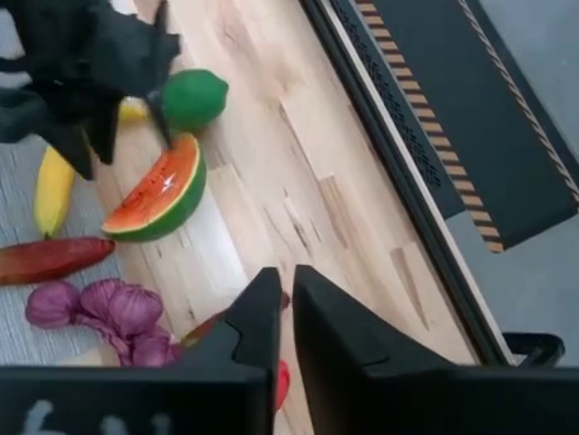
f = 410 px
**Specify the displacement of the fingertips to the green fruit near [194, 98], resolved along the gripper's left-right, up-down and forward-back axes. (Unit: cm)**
Approximately 6.9 cm left, 1.6 cm up and 37.6 cm forward.

